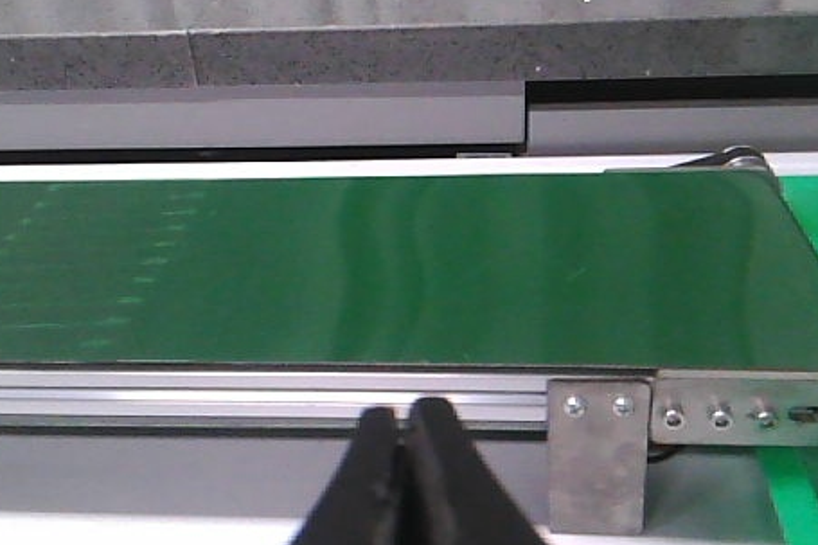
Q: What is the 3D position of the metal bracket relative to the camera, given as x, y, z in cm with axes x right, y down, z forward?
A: (6.5, 7.5, 29.9)
